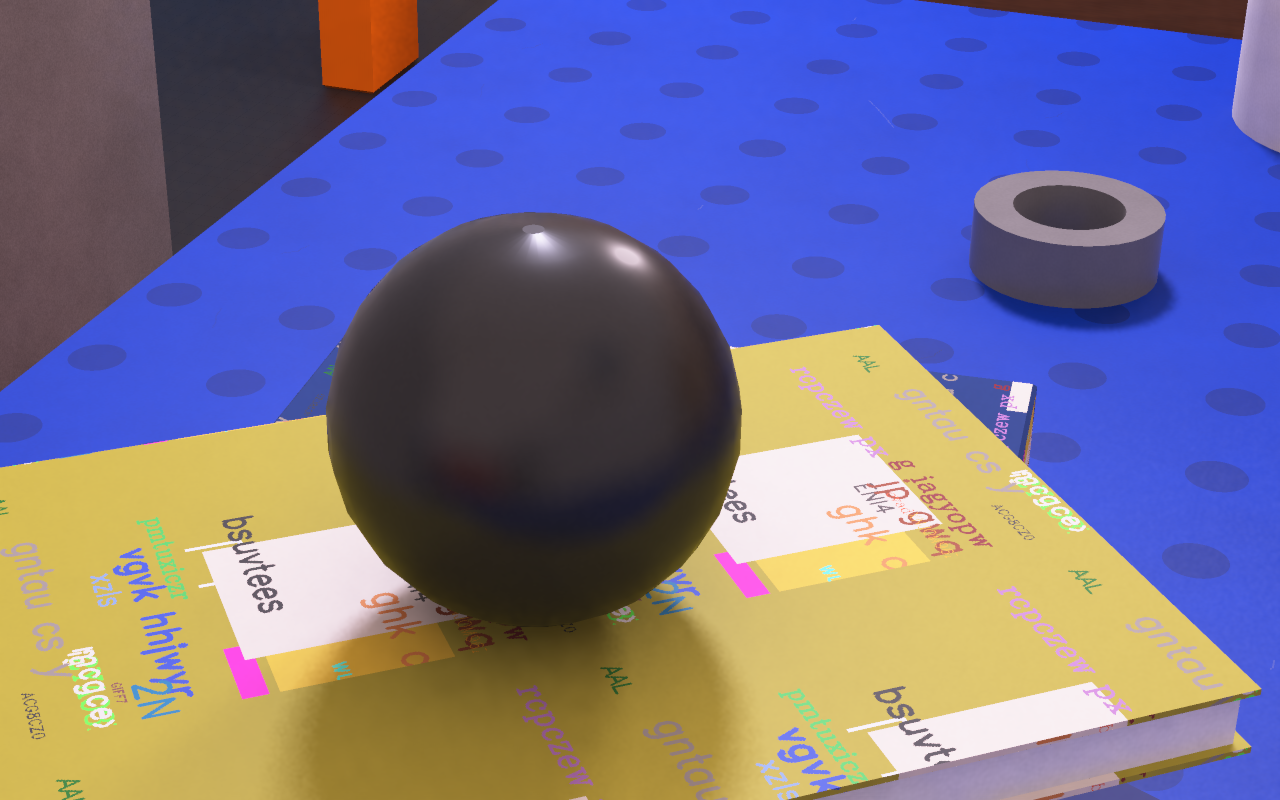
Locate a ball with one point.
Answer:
[534, 419]

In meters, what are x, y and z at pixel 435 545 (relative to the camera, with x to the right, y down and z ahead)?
(-0.026, 0.019, 0.294)

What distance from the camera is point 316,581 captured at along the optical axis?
0.33 m

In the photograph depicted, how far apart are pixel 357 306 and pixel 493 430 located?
0.35 metres

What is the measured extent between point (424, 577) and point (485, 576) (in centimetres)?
1.0

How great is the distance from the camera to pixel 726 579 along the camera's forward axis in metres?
0.33

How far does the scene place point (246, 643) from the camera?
1.034ft

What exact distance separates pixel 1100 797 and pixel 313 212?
0.35 meters

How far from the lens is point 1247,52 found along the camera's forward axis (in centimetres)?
75.1

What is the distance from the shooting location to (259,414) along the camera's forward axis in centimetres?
57.7

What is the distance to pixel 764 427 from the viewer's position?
1.219 ft

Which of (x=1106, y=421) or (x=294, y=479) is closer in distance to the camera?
(x=294, y=479)

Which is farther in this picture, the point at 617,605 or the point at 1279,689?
the point at 1279,689

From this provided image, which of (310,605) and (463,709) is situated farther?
(310,605)

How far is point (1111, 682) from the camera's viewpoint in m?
0.31

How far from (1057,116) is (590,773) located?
519mm

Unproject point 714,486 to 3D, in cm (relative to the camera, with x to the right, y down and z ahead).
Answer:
(1.0, 1.1, 30.2)

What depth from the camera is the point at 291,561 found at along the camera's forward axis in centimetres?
33.4
